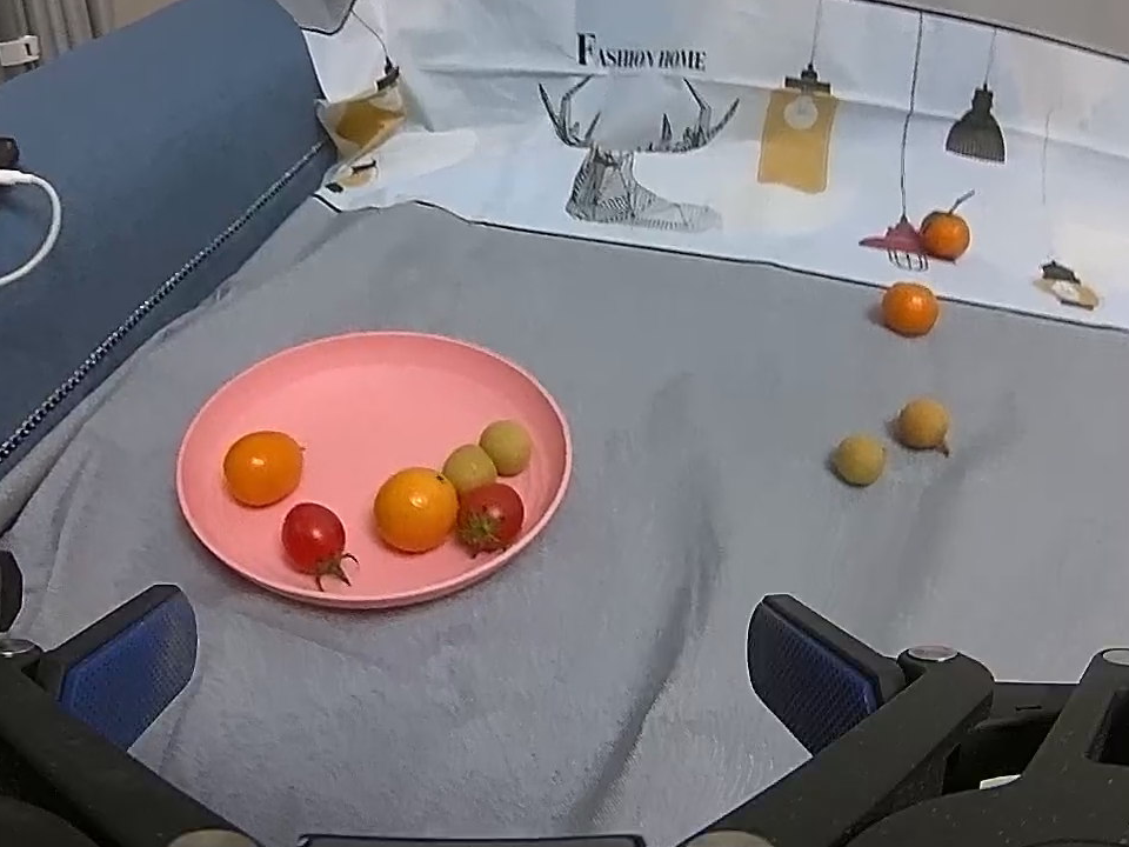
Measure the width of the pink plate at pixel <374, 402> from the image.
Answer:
19.8 cm
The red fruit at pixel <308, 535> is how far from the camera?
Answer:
39.0 cm
